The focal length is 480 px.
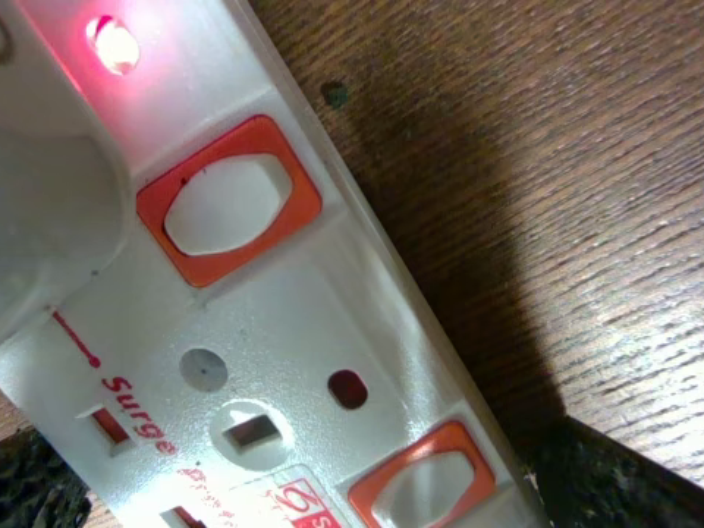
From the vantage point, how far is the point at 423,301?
0.082 m

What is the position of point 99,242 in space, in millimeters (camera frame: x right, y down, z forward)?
(-29, -2, 53)

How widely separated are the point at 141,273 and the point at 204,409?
0.076 feet

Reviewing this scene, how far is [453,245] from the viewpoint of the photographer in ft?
0.274

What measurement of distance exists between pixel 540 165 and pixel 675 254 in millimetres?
28

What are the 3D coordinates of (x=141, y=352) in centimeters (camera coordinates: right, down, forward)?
(-3.1, 1.3, 6.8)

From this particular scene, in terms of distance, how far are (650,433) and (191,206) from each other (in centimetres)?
9.4

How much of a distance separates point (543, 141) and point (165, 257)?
6.0 cm

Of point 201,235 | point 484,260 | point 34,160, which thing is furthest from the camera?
point 484,260

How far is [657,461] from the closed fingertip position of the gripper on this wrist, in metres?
0.066

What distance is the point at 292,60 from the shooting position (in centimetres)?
7.4

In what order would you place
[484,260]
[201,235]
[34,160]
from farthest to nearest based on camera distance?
[484,260], [201,235], [34,160]

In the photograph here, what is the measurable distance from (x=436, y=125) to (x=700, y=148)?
0.132ft

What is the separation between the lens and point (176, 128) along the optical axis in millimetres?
58

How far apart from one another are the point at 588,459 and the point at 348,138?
0.067 m

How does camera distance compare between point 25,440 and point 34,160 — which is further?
point 25,440

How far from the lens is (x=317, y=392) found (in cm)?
6.9

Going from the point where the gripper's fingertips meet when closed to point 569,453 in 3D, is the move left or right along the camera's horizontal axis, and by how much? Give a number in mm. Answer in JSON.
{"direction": "right", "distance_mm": 46}

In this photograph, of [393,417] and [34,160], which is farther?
[393,417]

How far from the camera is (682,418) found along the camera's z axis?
3.66 inches

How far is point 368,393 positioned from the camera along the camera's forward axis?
7.0 cm

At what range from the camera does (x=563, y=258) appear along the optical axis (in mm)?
83

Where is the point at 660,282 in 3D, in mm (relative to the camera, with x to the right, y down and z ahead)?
(52, 3, 84)

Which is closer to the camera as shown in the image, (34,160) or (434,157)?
(34,160)

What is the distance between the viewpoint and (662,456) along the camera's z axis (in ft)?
0.316

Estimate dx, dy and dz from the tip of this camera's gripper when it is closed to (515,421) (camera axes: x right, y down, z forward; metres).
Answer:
(0.039, -0.004, 0.001)
